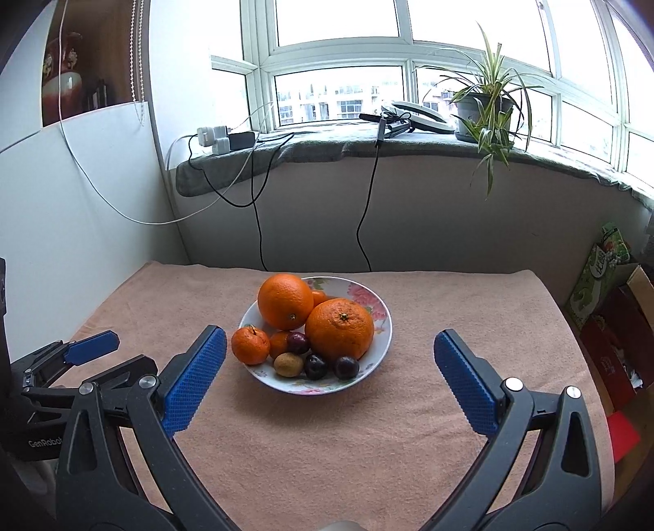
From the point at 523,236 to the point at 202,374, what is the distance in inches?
24.97

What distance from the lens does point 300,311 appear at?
0.263 metres

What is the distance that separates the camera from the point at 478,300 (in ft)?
1.047

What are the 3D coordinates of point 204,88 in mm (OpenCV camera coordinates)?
(-402, -552, 605)

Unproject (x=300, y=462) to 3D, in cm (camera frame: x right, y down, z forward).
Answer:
(-2.5, 18.1, 16.6)

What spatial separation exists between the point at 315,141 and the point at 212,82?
562 mm

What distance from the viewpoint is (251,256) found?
59.1cm

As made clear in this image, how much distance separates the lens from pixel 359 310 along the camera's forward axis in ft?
0.849

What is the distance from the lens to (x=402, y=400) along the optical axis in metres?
0.216

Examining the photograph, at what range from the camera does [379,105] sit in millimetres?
1066

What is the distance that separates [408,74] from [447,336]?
1253 millimetres

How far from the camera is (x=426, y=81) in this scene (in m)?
0.919

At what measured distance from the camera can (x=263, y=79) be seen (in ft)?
3.237

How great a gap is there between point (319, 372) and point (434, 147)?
1.386ft

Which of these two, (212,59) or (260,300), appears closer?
(260,300)

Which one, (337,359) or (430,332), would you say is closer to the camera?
(337,359)

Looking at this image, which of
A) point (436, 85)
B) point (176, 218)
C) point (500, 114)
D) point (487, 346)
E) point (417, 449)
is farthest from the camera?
point (436, 85)

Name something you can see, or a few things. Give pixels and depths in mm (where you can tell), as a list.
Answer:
- brown kiwi (288,364): 228 mm
- potted plant (486,110)
- white flowered bowl (382,322): 278 mm
